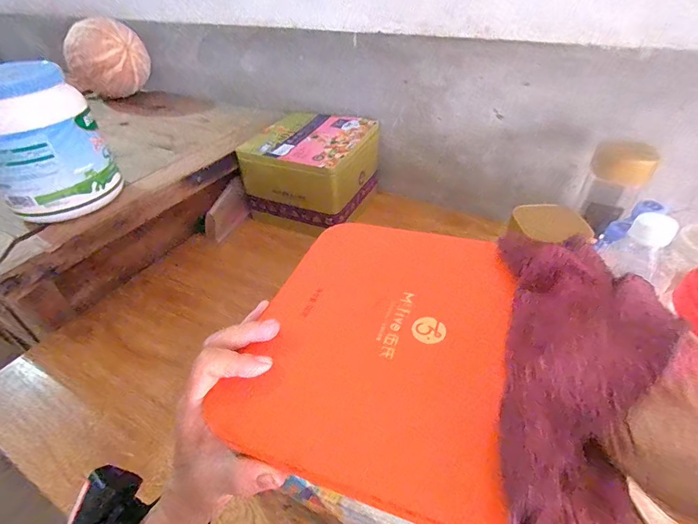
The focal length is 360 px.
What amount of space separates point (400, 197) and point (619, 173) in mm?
373

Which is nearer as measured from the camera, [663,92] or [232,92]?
[663,92]

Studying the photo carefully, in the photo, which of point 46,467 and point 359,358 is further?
point 46,467

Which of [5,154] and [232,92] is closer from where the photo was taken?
[5,154]

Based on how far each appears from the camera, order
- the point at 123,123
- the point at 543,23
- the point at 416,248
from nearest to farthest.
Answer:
the point at 416,248 < the point at 543,23 < the point at 123,123

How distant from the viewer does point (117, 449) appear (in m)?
0.408

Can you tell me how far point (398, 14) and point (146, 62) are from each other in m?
0.623

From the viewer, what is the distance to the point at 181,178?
22.79 inches

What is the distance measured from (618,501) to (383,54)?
64.8cm

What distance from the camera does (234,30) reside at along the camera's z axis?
73.7cm

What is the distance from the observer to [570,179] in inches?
23.29

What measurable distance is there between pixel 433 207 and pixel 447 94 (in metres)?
0.209

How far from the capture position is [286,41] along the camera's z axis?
70.6 centimetres

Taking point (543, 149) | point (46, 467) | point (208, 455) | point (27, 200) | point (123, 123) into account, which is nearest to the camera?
point (208, 455)

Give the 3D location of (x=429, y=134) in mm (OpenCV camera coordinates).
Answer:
(147, -232, 661)

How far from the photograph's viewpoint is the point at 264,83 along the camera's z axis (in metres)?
0.773

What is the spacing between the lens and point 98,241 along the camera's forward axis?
49.2cm

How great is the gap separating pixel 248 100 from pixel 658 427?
85.8cm

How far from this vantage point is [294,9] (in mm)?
654

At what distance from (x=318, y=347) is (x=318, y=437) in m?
0.063

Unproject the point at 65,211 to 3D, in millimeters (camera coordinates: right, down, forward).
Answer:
(-367, -65, 470)

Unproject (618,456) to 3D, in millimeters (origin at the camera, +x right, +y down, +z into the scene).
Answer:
(130, 93, 175)

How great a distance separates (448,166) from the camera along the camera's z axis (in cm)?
67.8
